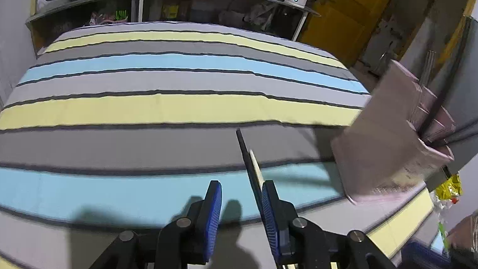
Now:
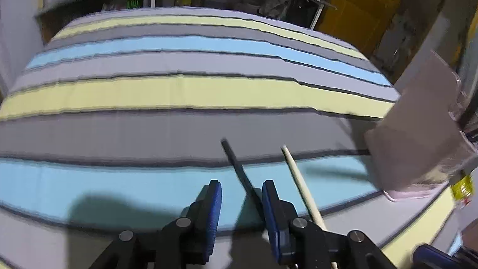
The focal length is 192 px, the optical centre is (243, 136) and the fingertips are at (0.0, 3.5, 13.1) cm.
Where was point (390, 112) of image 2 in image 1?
[356, 120]
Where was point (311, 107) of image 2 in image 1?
[276, 120]
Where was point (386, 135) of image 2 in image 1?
[352, 142]
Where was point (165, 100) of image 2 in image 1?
[145, 116]
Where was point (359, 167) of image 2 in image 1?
[321, 173]
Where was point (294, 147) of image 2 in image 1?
[258, 156]
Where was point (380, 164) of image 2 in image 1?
[344, 170]
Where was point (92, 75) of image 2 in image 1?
[82, 94]
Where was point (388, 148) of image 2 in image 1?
[351, 155]
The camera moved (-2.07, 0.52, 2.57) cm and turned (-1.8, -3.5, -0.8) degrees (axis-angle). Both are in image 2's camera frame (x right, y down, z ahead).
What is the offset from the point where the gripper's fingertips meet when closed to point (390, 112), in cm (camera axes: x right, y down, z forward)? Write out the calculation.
Same point in image 1: (356, 120)
Lens distortion: too large to triangulate
Depth ≈ 17.3 cm
Right of the camera ≈ 17.0 cm
Down from the camera ≈ -2.8 cm
From the fingertips = (right, down, depth) - fingertips = (17.0, -2.8, 17.3) - (0.0, 3.5, 13.1) = (17.0, -6.3, 4.2) cm
Between the fingers? no
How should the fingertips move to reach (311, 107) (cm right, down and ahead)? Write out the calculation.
Same point in image 1: (276, 120)
Lens distortion: too large to triangulate
Depth ≈ 20.4 cm
Right of the camera ≈ 7.7 cm
Down from the camera ≈ -3.2 cm
From the fingertips = (right, down, depth) - fingertips = (7.7, -3.2, 20.4) - (0.0, 3.5, 13.1) = (7.7, -6.7, 7.3) cm
Between the fingers? no
